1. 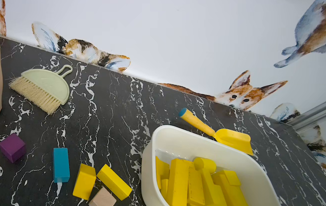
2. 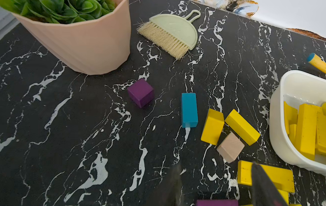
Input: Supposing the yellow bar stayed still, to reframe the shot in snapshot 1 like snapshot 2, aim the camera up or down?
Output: Down.
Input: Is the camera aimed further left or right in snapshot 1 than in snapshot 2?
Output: Right.
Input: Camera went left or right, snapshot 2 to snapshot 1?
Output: Right.
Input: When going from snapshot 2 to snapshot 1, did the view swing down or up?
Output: Up.
